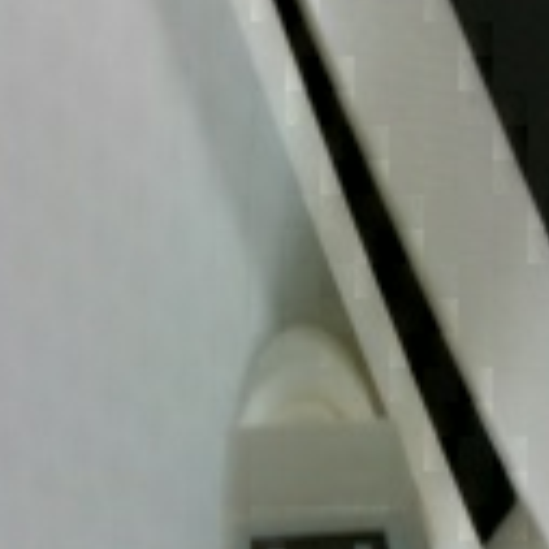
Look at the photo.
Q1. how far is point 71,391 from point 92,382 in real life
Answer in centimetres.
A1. 0.5

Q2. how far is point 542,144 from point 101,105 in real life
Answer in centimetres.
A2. 10.3

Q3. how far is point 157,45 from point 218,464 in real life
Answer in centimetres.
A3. 5.8

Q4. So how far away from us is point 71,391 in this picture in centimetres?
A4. 16.6

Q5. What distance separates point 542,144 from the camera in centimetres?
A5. 15.9

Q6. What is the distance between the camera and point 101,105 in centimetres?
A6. 16.2

